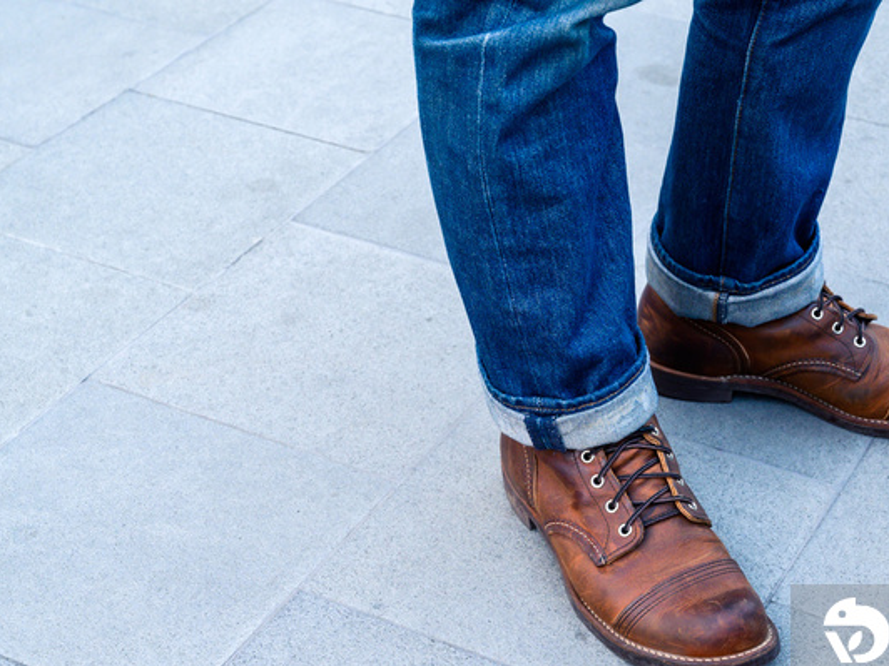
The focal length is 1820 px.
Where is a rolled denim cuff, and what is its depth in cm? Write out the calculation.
Position in the image: (580, 416)
Edges: (500, 429), (655, 403)
Size in pixels = √((655 - 500)² + (429 - 403)²) = 157 px
True size ≈ 11.2 cm
Depth = focal length × true size / size in pixels = 1820 × 11.2 / 157 = 129.8 cm
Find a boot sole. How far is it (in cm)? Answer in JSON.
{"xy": [822, 409], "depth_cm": 145.9}
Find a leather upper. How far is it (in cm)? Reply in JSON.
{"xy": [826, 361], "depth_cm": 143.6}
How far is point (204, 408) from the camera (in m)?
1.491
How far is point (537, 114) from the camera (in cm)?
117.0
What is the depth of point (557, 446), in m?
1.303
